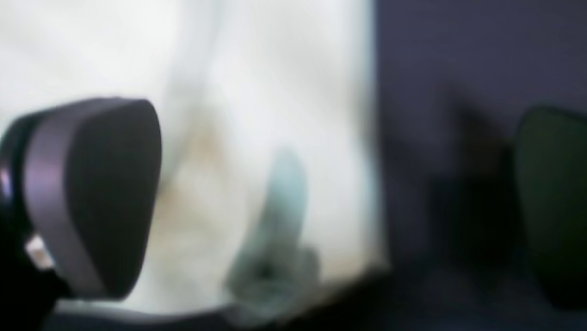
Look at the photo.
(1) What depth would a depth sensor at the camera report for the point at [239, 252]?
Solution: 23.6cm
(2) Let me know whether the point at [176, 201] is farther from the camera than 11cm. (yes/no)
Solution: yes
(3) Let me know whether the point at [21, 103] is farther from the camera than 56cm. (yes/no)
Solution: no
(4) does the point at [250, 311] sit further than 10cm away from the lens
(yes/no)
Solution: yes
